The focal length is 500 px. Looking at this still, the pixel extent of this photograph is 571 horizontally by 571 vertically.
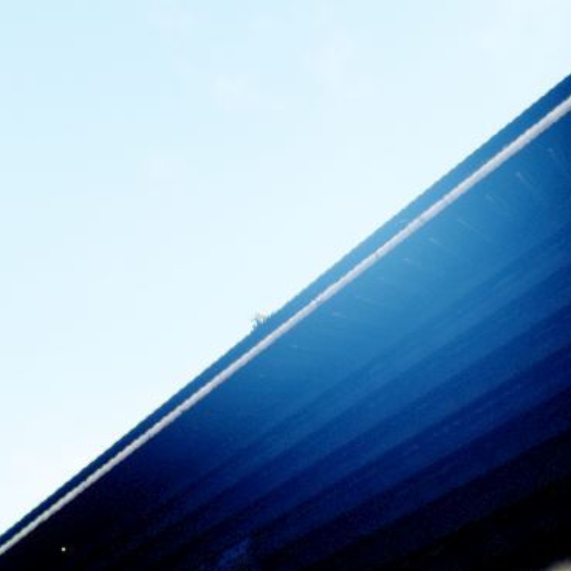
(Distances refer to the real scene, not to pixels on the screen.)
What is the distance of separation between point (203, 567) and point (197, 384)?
2432mm

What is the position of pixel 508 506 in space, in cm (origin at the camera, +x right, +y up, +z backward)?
(157, -153, -354)

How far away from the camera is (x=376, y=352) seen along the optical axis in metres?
4.49

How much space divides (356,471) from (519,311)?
1941 mm

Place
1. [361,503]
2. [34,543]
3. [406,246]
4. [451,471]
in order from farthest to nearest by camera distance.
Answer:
1. [34,543]
2. [361,503]
3. [451,471]
4. [406,246]

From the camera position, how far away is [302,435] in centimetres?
490

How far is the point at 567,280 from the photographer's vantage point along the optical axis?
3467 mm

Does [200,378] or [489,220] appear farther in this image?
[200,378]

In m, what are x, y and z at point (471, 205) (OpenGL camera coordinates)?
(1.17, 0.50, -2.96)

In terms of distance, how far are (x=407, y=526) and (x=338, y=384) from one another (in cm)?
126

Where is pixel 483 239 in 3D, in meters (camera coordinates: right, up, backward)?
(1.54, 0.36, -3.68)

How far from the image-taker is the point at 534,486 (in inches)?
135

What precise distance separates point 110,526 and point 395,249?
17.9 ft

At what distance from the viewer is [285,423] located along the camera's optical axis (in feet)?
16.6

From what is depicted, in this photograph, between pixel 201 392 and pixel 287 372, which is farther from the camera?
pixel 287 372

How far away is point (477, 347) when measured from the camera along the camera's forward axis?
3.86 metres

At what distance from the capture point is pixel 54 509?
520 centimetres

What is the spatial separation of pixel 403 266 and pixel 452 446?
4.74 feet

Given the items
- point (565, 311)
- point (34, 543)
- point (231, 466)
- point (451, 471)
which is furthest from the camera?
point (34, 543)

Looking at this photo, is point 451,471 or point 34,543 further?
point 34,543

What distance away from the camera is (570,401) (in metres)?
3.35

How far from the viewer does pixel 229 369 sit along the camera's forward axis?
3934 millimetres

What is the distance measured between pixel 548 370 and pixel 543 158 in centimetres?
151
